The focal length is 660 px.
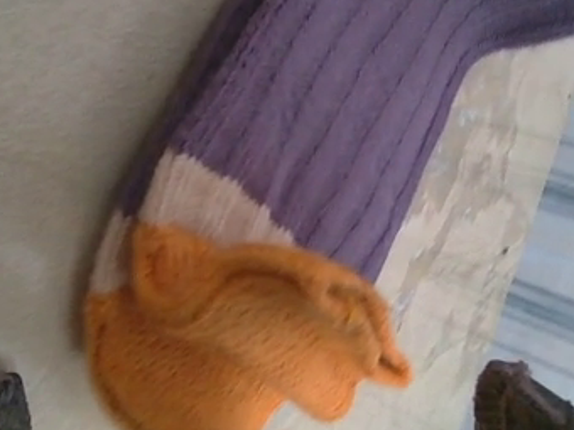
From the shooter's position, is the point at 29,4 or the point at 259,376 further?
the point at 259,376

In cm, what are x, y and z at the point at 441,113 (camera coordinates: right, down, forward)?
(4.0, -2.7, 17.4)

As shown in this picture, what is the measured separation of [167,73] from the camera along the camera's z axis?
100 mm

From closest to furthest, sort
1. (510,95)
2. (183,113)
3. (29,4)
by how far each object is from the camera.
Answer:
(29,4), (183,113), (510,95)

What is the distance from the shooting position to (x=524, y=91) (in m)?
0.28

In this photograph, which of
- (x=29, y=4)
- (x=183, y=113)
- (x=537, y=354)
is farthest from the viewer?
(x=537, y=354)

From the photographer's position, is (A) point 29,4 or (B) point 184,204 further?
(B) point 184,204

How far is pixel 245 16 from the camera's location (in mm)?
103

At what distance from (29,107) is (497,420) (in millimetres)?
74

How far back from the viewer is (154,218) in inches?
3.68

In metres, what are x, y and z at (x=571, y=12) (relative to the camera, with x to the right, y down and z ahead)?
(0.072, -0.052, 0.169)

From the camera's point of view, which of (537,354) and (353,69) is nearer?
(353,69)

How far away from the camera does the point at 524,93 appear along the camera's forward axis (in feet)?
0.91

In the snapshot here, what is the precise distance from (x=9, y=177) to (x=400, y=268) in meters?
0.16

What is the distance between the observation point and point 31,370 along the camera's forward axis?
0.319 ft

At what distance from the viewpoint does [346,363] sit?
12.4 cm

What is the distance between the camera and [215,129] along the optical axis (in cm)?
9.8

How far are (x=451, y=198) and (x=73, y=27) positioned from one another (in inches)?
7.13

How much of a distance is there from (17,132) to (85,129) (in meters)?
0.01

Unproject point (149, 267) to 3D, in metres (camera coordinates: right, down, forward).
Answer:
(-0.020, 0.007, 0.093)

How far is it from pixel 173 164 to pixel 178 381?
0.03m

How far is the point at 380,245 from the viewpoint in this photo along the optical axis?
161 mm

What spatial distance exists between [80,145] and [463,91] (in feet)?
0.51
